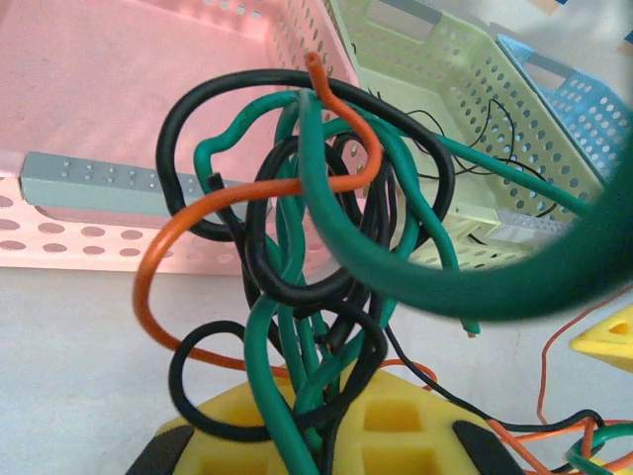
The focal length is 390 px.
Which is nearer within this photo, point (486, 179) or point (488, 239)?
point (488, 239)

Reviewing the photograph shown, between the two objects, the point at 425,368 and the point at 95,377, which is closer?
the point at 95,377

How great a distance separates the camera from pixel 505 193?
37.1 centimetres

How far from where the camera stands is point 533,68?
1.556ft

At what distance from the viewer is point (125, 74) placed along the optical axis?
0.27 metres

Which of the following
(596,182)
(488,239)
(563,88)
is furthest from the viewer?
(563,88)

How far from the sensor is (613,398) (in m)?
0.29

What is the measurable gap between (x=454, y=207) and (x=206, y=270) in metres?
0.13

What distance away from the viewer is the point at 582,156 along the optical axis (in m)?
0.32

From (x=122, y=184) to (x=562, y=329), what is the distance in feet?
1.09

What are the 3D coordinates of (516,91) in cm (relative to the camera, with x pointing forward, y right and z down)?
(37.9, 19.6, -14.3)

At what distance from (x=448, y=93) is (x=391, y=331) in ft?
1.10

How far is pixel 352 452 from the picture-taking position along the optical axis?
5.6 cm

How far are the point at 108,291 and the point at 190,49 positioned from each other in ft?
0.74

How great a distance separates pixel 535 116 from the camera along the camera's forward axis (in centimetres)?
35.7

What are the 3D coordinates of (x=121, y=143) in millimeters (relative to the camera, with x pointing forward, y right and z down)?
(236, -120, -57)

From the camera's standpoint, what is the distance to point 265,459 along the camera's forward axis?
0.197 feet
